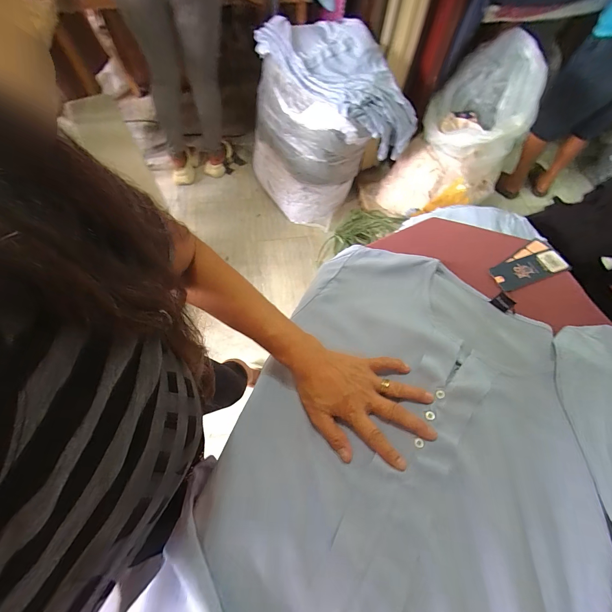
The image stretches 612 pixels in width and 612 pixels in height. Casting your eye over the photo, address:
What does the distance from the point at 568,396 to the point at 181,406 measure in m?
0.418

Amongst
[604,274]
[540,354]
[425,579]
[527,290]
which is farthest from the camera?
[604,274]

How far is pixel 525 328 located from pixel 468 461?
19.8 cm

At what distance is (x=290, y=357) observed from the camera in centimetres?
36.2

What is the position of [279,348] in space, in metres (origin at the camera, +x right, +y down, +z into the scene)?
(-0.032, 0.052, 0.363)

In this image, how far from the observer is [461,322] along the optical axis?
0.427 m

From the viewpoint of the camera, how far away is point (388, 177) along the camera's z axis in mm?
1533

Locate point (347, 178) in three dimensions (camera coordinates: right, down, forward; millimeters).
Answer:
(198, -609, 1426)

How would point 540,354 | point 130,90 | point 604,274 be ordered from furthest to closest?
point 130,90
point 604,274
point 540,354

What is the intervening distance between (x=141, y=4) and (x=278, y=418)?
4.668 ft

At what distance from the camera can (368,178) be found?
1.737 metres

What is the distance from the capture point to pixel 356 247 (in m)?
0.496

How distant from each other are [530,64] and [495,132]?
33.6 centimetres

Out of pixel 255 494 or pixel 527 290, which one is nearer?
pixel 255 494

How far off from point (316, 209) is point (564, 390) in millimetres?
1347

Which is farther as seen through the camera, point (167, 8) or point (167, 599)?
point (167, 8)

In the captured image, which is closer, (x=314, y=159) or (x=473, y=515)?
(x=473, y=515)

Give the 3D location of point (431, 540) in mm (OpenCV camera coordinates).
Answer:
(126, 236, 301)

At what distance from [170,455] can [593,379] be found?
453mm

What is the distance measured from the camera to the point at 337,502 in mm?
324

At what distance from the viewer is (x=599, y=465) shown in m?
0.312

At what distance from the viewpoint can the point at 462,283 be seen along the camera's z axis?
0.455 metres

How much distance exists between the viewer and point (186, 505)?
346 mm
